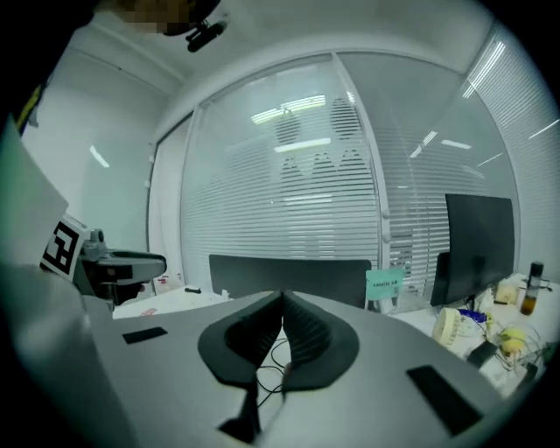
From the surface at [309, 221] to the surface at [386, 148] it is 49.3 centimeters.
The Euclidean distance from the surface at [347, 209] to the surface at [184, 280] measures 122.4 centimeters.
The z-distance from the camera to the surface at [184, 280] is 86.9 centimeters.
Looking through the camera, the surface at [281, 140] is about 64.5 centimeters away.
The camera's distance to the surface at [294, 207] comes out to 60.1 centimeters.
